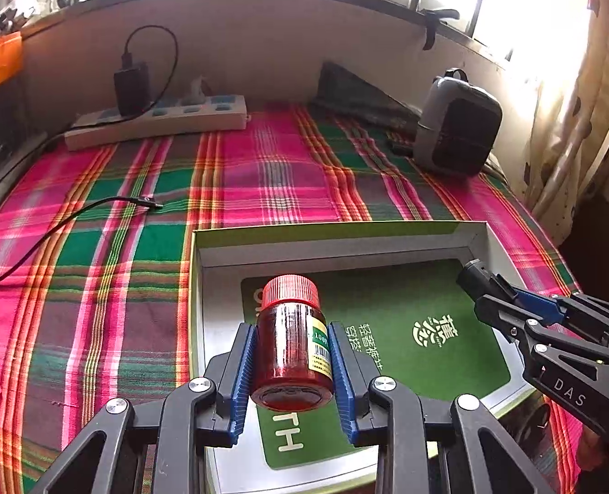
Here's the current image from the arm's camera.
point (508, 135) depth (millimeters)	516
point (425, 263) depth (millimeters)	219
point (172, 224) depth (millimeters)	204
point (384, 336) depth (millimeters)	169
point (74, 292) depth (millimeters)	148
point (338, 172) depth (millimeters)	279
